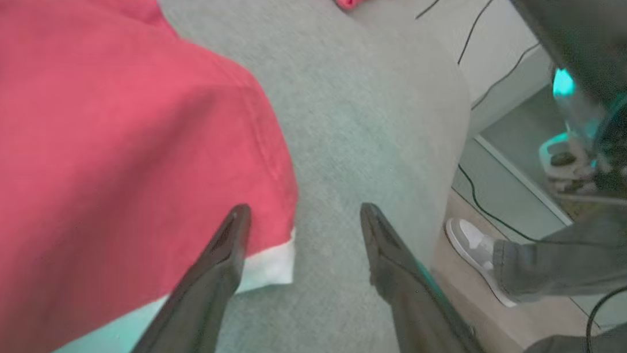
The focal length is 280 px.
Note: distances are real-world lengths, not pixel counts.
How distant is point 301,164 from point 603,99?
0.119 meters

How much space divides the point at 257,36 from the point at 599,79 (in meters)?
0.171

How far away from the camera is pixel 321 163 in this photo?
0.166 metres

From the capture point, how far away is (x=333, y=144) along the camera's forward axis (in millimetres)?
179

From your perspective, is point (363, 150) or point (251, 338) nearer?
point (251, 338)

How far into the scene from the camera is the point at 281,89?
175 millimetres

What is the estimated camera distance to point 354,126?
0.653 ft

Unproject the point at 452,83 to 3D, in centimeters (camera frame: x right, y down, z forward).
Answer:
(16.7, -11.3, 34.8)

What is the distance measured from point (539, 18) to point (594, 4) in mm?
12

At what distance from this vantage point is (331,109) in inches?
7.60

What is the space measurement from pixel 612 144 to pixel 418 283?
73 mm

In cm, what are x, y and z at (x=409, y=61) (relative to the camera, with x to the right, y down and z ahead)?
(9.9, -11.9, 30.0)

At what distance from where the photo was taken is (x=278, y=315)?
0.115 metres

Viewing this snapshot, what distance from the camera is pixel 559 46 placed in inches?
3.10

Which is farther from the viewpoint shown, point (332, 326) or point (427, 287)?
point (332, 326)

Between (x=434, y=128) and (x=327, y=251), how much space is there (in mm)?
180

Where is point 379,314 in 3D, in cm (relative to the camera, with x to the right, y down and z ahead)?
(3.5, 7.5, 14.8)

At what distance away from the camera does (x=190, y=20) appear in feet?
0.528

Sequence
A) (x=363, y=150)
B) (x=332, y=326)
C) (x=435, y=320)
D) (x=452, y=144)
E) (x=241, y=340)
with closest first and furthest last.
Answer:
(x=435, y=320) < (x=241, y=340) < (x=332, y=326) < (x=363, y=150) < (x=452, y=144)

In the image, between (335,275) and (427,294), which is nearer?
(427,294)

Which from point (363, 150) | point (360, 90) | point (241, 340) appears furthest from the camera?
point (360, 90)

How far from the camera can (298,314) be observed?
0.121 meters
